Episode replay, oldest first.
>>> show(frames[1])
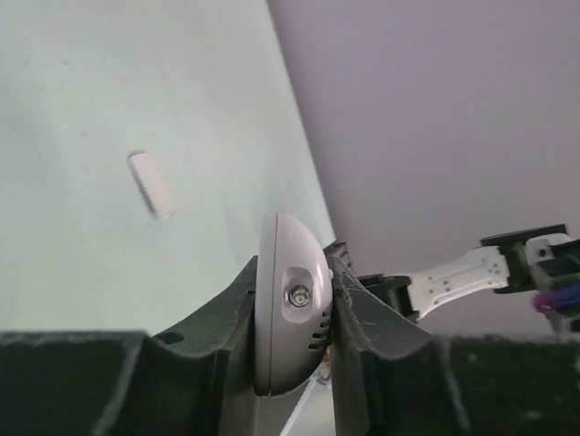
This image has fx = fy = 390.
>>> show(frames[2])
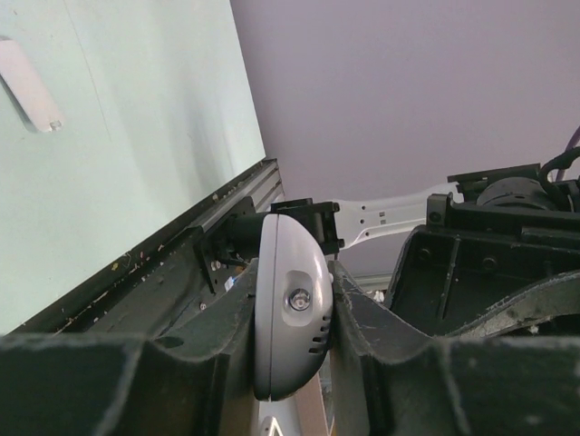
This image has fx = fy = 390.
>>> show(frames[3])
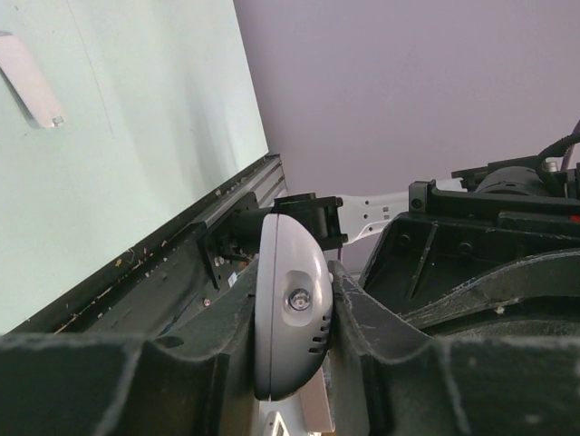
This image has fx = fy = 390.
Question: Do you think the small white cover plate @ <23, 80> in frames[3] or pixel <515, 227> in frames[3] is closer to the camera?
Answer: pixel <515, 227> in frames[3]

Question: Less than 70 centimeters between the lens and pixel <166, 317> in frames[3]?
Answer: yes

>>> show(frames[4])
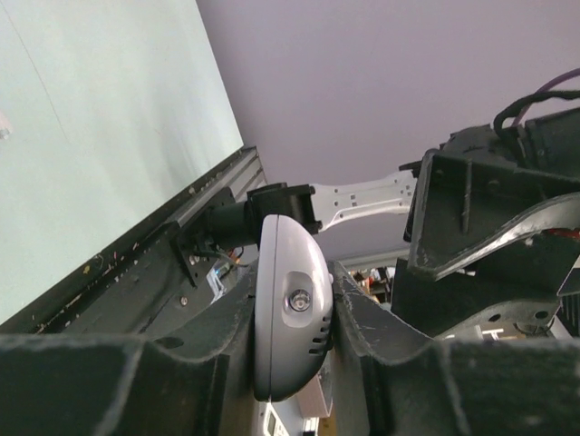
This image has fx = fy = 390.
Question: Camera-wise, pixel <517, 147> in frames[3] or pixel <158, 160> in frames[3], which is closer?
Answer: pixel <158, 160> in frames[3]

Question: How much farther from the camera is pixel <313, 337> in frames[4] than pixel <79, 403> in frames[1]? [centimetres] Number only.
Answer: 6.1

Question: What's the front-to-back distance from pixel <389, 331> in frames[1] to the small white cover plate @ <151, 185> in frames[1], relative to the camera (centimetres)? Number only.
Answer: 27.2

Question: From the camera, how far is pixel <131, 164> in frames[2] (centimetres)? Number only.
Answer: 37.2

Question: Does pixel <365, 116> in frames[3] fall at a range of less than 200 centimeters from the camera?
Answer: yes

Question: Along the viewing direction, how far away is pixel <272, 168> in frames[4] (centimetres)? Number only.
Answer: 80.8

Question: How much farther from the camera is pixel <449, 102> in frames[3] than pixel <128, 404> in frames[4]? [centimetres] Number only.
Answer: 66.0

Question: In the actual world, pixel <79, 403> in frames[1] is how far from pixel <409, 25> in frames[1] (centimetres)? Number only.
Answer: 84.5

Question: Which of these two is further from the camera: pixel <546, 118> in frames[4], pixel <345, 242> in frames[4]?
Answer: pixel <345, 242> in frames[4]

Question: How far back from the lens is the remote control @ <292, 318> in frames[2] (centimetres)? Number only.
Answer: 9.6

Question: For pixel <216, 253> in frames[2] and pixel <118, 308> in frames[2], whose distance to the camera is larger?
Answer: pixel <216, 253> in frames[2]

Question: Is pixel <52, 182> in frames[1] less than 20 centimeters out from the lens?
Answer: no

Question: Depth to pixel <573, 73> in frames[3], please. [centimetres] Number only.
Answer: 63.7

